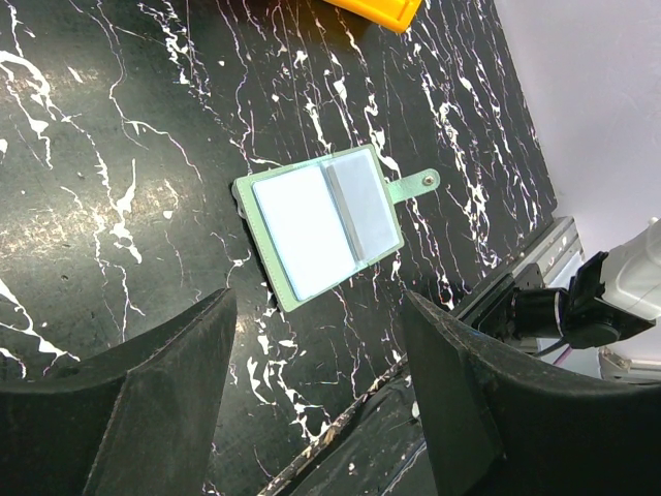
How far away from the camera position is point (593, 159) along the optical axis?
64.4 cm

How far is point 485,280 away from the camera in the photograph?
49.8 centimetres

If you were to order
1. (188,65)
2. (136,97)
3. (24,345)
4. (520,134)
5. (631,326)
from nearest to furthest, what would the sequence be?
1. (24,345)
2. (136,97)
3. (188,65)
4. (631,326)
5. (520,134)

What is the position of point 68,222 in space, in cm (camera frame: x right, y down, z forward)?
(-14.2, -1.6, 22.3)

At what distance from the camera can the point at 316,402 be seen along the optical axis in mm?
313

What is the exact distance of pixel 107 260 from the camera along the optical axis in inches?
9.18

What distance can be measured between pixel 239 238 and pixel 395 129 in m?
0.225

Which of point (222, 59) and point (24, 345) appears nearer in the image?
point (24, 345)

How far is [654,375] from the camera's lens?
0.691 meters

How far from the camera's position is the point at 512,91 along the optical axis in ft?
2.067

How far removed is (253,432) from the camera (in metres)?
0.276

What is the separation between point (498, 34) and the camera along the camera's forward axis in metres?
0.628

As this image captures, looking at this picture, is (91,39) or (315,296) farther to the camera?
(315,296)

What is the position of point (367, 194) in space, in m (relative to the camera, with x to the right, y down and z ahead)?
(0.040, -0.051, 0.367)

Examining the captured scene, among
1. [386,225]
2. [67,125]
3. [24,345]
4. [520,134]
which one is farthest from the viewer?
[520,134]

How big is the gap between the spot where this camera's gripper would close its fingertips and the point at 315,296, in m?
0.167

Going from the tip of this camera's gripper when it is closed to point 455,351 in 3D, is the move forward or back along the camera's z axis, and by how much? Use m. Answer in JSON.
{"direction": "back", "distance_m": 0.060}

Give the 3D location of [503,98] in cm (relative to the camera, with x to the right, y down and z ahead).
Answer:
(27.3, -23.0, 60.6)

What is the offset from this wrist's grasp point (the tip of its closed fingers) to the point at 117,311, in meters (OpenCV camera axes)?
(-0.117, 0.017, 0.083)

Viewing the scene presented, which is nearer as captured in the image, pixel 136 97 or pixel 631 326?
pixel 136 97

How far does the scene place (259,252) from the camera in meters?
0.294

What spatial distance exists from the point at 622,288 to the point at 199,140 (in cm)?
40.7

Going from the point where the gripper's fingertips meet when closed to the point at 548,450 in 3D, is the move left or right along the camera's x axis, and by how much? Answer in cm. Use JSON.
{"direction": "right", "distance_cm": 3.4}

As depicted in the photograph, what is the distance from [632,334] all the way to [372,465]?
0.301 meters

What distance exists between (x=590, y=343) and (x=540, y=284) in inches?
6.05

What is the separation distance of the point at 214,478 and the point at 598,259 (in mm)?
432

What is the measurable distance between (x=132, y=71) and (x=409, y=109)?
292 millimetres
